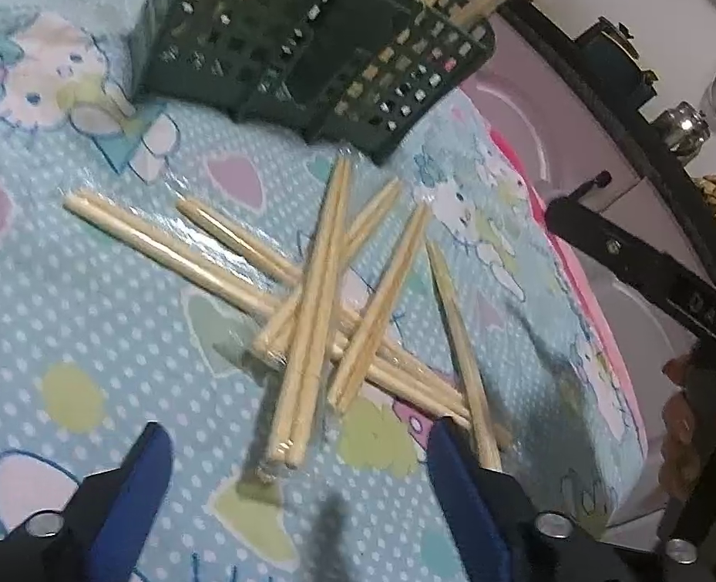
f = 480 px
Q: does the surface at (556, 281) sit further than 30 centimeters away from the lens
Write 1 for yes and 0 for no.
A: 1
Q: What's the z-distance of the surface at (313, 528) from the camera?
A: 13.6 centimeters.
Q: How far off is the surface at (453, 56) from whoever took this picture?
A: 24.8 centimeters.
Q: Guess how far the surface at (329, 41) is from the lens.
A: 22.0 centimeters.
